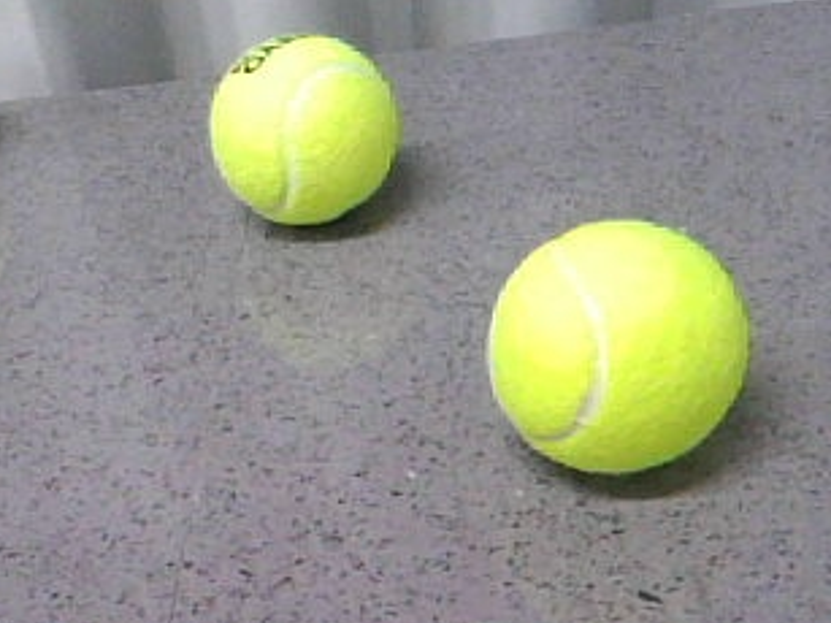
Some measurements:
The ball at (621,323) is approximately 66 mm in width.
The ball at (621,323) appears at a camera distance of 330 mm.
